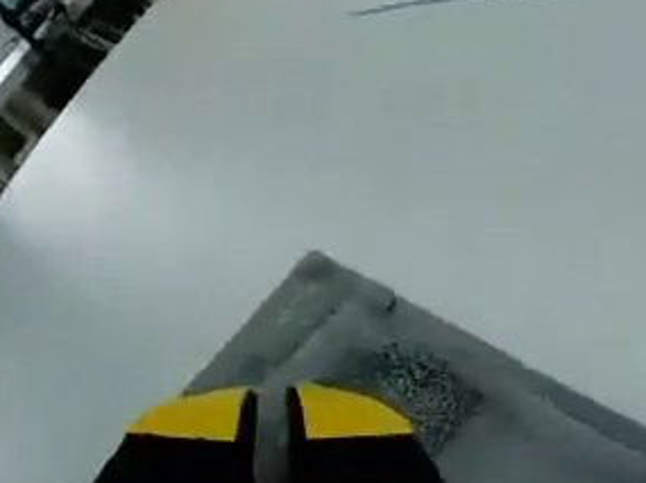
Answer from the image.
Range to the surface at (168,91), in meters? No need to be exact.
0.37 m

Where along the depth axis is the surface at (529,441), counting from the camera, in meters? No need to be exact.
0.11 m

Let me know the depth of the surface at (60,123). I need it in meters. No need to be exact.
0.53 m

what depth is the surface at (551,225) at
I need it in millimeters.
142 mm

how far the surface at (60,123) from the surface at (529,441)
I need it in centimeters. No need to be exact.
61 cm

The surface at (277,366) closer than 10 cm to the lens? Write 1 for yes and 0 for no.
0

